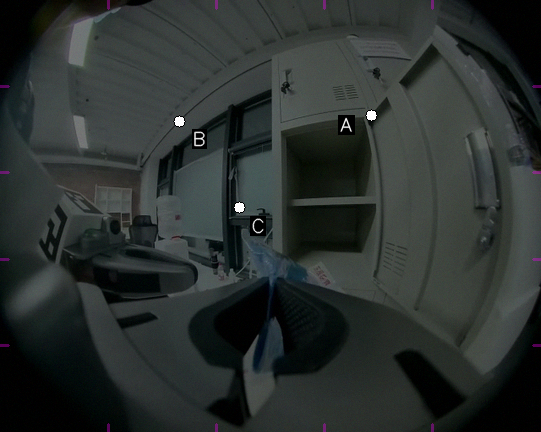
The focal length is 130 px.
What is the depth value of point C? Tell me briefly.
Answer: Around 144.0 cm.
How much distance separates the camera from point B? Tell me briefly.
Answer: Roughly 156.2 cm from the viewpoint.
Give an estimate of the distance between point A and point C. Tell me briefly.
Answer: Roughly 137.9 cm in a straight line.
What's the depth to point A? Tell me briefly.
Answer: It's roughly 21.7 cm from the lens.
